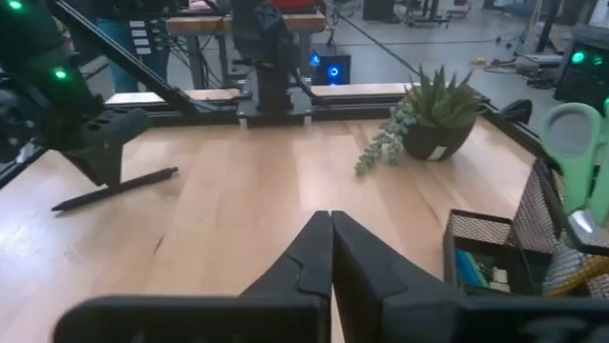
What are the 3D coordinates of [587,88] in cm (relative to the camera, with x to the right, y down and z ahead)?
(239.5, -69.7, 294.0)

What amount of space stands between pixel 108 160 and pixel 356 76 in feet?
9.758

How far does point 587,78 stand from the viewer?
2933 millimetres

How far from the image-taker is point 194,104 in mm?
567

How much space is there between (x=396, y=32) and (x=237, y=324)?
4.767m

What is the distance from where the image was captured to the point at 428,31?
4377 mm

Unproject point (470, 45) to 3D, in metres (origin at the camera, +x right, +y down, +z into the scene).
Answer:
(1.908, -1.440, 3.977)

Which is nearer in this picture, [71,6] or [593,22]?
[71,6]

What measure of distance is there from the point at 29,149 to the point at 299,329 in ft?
1.961

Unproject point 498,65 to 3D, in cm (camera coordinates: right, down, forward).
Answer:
(206.8, -112.7, 370.1)

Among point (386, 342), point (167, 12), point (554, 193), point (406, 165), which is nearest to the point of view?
point (386, 342)

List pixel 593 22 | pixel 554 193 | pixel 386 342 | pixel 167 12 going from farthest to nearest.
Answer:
1. pixel 593 22
2. pixel 167 12
3. pixel 554 193
4. pixel 386 342

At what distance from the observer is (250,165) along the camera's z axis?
18.22 inches

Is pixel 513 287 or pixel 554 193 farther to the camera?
pixel 513 287

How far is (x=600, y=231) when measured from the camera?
22.3 cm

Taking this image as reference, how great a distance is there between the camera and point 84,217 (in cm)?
36.9

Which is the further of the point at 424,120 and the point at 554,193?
the point at 424,120

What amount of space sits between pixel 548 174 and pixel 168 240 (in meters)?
0.340

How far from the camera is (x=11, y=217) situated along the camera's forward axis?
0.367 metres

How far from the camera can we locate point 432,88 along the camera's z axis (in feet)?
1.356

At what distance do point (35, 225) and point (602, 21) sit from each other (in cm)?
428.1

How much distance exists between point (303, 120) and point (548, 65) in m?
3.952

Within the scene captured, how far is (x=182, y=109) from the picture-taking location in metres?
0.563
